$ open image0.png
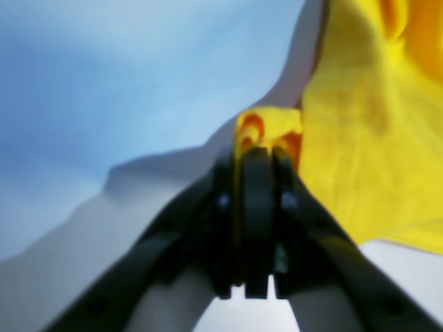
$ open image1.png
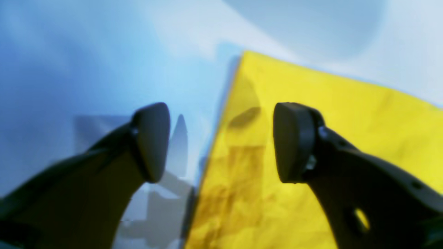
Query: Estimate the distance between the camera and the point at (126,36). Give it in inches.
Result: roughly 5.2 inches
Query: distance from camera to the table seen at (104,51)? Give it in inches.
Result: roughly 5.2 inches
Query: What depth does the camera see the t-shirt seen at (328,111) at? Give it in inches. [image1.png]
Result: roughly 5.7 inches
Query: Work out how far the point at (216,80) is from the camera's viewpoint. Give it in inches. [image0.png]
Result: roughly 7.0 inches
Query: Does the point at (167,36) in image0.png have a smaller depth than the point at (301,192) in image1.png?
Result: no
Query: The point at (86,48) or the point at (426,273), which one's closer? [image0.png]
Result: the point at (86,48)
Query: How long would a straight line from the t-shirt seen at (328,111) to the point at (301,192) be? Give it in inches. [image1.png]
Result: roughly 2.6 inches
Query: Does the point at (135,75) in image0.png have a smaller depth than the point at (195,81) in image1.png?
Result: no
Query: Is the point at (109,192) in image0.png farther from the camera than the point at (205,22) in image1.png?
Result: yes
